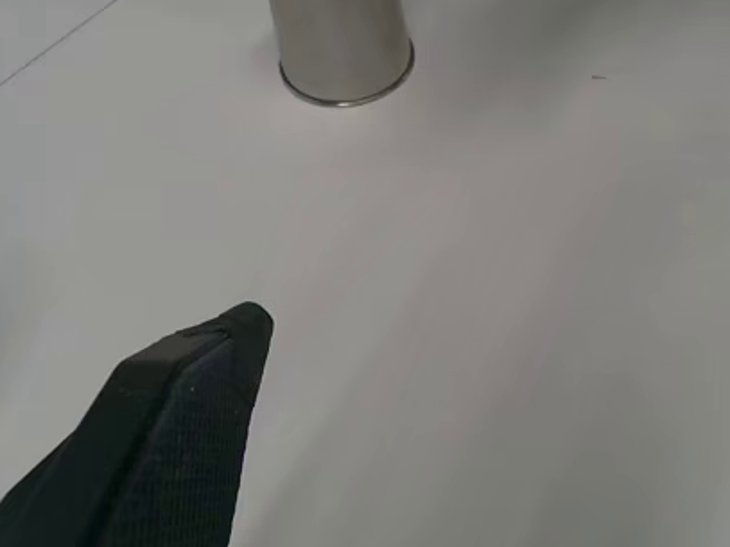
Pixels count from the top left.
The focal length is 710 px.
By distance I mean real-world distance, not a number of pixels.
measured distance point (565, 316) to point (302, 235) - 3.9 in
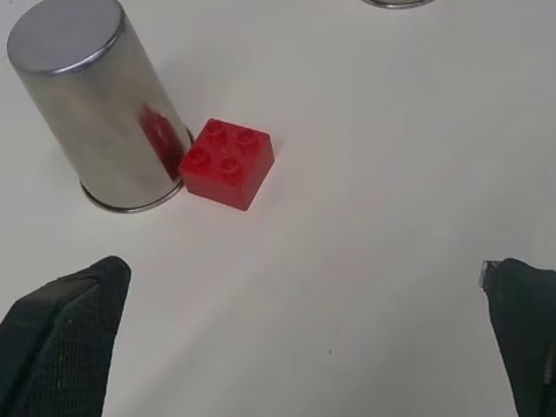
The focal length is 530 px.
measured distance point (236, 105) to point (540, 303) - 8.5 in
